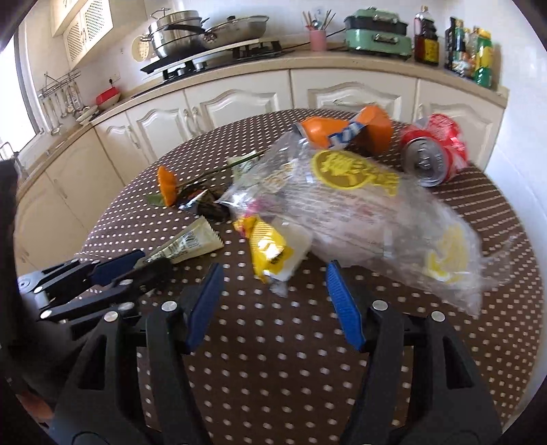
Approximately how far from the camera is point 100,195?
3.298 ft

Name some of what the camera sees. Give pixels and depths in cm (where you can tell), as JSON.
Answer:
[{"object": "sachet", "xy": [191, 243], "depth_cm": 16.1}, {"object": "clear plastic bag", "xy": [359, 205]}, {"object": "orange can", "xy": [342, 131], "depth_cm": 17.1}, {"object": "red can", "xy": [434, 150], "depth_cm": 15.2}, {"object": "yellow wrapper", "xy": [267, 246], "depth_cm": 11.9}]

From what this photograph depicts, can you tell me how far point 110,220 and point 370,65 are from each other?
2.291 feet

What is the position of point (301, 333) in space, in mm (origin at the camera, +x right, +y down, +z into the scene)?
(16, 73, 111)

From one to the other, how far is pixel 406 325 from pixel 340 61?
64.4cm

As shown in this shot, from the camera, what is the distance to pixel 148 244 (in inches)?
7.10

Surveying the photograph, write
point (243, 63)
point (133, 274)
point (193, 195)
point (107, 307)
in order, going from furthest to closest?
point (243, 63) → point (193, 195) → point (133, 274) → point (107, 307)

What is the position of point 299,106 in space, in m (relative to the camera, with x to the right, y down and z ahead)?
(0.080, -0.339, 0.621)

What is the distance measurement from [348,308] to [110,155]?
149.2 centimetres

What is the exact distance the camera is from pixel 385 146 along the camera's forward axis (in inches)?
7.33

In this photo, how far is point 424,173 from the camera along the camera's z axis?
0.173 m

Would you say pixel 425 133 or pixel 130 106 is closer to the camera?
pixel 425 133

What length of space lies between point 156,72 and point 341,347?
118.3 centimetres

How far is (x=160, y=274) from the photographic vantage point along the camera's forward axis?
5.32 inches

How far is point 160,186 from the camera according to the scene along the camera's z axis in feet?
0.641

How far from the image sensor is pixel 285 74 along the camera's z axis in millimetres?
551

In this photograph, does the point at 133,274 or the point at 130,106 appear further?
the point at 130,106

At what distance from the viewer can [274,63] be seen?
0.526 metres
